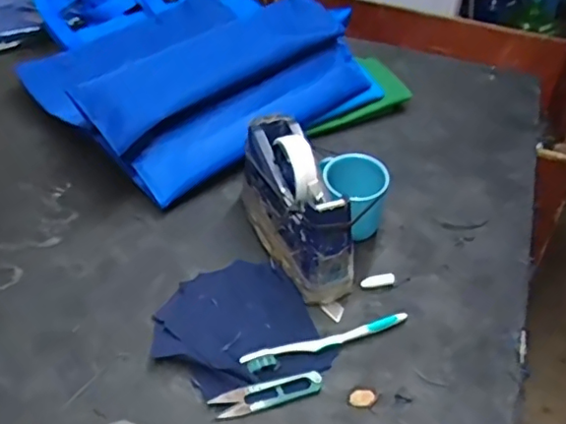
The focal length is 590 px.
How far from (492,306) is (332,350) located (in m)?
0.19

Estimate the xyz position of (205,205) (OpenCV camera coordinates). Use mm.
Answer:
(-99, -9, 750)

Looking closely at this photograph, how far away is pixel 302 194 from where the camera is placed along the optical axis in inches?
24.45

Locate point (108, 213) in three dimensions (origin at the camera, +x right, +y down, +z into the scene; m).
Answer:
(-0.213, 0.002, 0.722)

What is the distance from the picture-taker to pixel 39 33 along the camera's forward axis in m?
1.02

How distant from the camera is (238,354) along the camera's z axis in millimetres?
562

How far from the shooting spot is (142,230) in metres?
0.71

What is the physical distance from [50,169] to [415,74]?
0.56 m

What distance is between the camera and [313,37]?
2.834ft

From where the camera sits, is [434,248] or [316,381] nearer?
[316,381]

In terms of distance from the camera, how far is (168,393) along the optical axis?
21.45 inches

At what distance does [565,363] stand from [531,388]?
0.15 meters

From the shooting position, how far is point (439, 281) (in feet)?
2.16

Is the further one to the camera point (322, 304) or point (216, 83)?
point (216, 83)

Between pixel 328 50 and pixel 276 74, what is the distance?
0.299 feet

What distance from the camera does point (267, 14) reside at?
2.921 ft

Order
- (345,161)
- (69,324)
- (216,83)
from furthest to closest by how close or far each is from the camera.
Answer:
(216,83) → (345,161) → (69,324)

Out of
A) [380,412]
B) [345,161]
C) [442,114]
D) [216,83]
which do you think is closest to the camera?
[380,412]

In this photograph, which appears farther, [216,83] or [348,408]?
[216,83]

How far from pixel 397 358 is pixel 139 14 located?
754 mm

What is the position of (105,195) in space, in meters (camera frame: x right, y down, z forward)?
(-0.223, -0.021, 0.744)

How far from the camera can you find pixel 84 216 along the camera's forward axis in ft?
2.34

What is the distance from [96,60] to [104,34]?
105 millimetres
